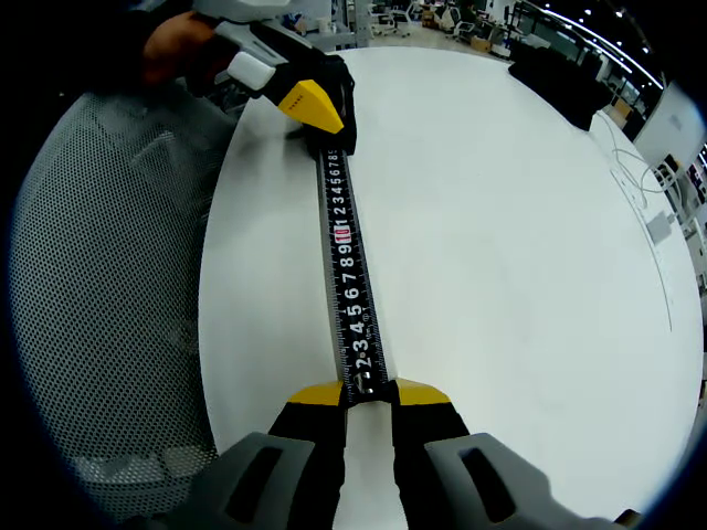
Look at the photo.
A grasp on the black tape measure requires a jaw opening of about 0.023 metres.
